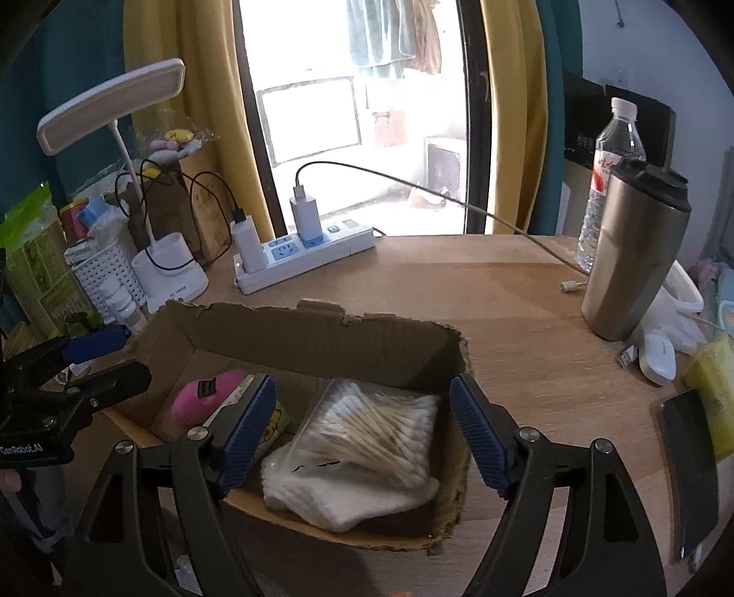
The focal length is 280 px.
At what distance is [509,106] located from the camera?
0.582m

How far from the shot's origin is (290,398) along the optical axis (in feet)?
0.705

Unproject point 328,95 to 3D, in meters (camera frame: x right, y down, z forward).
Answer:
(-0.208, -1.235, 1.376)

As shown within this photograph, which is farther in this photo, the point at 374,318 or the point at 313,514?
the point at 374,318

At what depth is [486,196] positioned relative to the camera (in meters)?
1.073

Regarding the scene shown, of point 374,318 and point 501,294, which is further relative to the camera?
point 501,294

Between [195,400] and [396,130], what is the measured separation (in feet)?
5.540

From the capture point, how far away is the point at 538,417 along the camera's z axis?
0.172 meters

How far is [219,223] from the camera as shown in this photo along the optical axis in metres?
0.426

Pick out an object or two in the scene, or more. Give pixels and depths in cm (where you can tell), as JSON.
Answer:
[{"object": "power strip", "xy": [303, 253], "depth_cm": 34.5}, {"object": "water bottle", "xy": [610, 170]}, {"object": "pink plush toy", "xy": [207, 395], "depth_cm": 18.2}, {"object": "phone", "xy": [693, 473]}, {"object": "white folded cloth", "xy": [349, 501], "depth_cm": 10.7}, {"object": "steel tumbler", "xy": [638, 253]}]

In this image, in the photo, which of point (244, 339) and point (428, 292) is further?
point (428, 292)

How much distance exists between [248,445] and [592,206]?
1.268 ft

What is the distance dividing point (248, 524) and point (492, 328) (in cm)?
26.3

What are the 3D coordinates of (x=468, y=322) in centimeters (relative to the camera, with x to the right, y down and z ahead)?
(10.1, 2.1, 25.7)

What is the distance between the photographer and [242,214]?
0.306 meters

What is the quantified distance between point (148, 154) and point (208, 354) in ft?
1.160

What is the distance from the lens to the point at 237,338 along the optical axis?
8.95 inches

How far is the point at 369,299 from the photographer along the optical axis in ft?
0.995
